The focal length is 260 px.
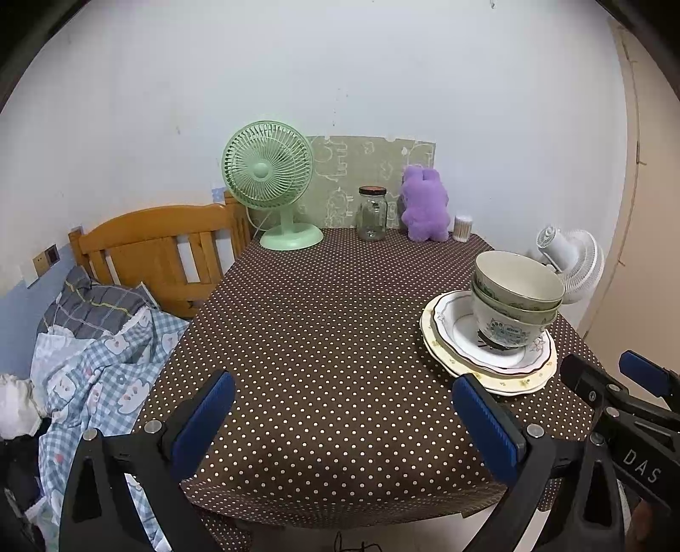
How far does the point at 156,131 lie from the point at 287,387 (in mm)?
886

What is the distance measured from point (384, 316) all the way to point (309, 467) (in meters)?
0.260

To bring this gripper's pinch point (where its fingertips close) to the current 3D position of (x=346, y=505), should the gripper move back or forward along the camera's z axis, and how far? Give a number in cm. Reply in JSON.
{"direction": "forward", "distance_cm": 4.5}

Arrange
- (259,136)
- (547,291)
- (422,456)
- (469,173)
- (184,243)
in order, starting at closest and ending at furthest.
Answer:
(422,456) → (547,291) → (259,136) → (469,173) → (184,243)

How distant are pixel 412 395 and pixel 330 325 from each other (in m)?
0.163

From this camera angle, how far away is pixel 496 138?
61.7 cm

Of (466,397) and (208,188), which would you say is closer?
(466,397)

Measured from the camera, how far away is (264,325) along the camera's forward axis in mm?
390

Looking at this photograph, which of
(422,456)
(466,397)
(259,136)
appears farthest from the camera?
(259,136)

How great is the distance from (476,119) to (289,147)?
0.583 meters

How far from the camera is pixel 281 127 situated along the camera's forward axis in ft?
1.484

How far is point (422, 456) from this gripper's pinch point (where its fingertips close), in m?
0.169

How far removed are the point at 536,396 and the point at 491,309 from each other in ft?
0.488

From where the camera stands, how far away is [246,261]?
0.585 metres

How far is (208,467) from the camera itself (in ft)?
0.635

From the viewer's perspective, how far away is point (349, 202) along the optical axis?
747 millimetres

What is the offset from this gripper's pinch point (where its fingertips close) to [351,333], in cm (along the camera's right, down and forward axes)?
(1.4, 2.0, 24.5)

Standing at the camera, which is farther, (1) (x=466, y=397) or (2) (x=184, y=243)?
(2) (x=184, y=243)

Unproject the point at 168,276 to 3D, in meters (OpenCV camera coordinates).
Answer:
(-0.656, -0.071, 0.824)

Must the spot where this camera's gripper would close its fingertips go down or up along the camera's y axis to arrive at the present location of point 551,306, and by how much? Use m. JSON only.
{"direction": "up", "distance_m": 0.022}

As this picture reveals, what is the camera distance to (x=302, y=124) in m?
0.616

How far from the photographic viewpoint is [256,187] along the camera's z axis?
1.693 feet

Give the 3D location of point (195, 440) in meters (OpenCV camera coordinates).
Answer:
(-0.049, 0.048, 0.067)

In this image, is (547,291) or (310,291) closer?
(547,291)

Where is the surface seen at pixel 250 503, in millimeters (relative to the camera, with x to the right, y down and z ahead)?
(-84, 191, 172)

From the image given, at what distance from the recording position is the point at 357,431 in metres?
0.243

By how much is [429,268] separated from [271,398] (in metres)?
0.425
